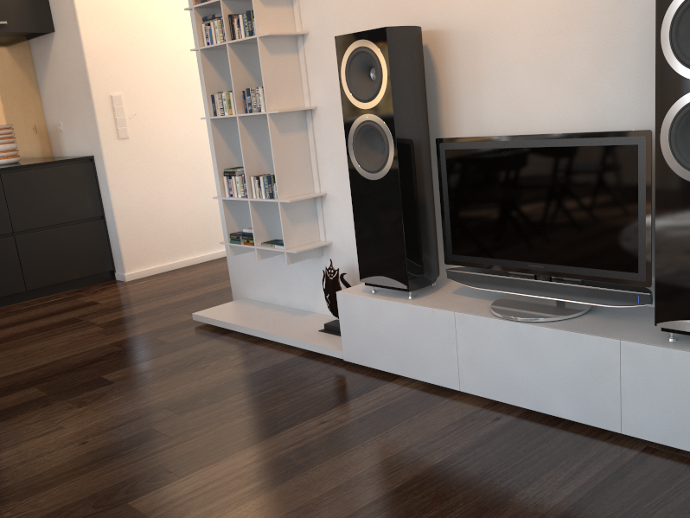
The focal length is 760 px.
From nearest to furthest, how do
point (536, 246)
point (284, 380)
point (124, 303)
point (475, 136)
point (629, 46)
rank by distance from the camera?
1. point (629, 46)
2. point (536, 246)
3. point (475, 136)
4. point (284, 380)
5. point (124, 303)

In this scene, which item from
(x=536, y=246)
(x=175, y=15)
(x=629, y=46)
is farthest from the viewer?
(x=175, y=15)

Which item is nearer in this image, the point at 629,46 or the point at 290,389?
the point at 629,46

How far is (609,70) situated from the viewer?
98.2 inches

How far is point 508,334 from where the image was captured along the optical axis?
2.57 m

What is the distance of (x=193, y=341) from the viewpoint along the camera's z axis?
3.86m

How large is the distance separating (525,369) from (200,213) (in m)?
3.78

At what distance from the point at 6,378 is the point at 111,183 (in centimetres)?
207

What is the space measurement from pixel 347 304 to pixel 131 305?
2.06 metres

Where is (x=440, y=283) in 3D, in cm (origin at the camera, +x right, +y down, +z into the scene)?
(40, 10, 316)

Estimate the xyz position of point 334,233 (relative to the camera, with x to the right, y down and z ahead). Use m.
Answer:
(-0.05, -0.12, 3.68)

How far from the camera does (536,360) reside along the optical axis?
8.22ft

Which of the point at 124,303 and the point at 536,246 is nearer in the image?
the point at 536,246

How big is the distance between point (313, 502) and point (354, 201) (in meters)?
1.29

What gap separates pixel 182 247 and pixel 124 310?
47.3 inches

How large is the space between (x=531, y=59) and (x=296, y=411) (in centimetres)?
152

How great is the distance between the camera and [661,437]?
222 cm

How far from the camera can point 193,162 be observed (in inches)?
227

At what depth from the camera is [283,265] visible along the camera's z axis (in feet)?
13.3

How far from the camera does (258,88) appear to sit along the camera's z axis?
3550 millimetres

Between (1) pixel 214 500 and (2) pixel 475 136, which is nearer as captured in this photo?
(1) pixel 214 500

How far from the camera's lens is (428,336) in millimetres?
2855

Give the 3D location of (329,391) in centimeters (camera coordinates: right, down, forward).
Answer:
(-6, 52, 299)
